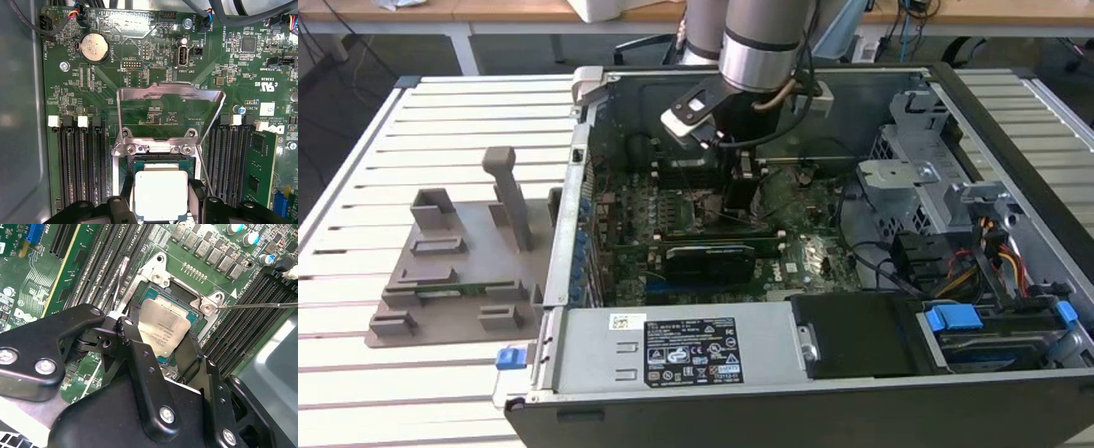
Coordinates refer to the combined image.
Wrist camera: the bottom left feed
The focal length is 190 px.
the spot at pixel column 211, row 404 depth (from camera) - 82 mm.
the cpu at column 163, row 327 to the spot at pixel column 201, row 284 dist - 46 mm.
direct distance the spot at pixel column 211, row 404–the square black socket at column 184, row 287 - 92 mm.
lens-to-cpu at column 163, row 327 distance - 148 mm.
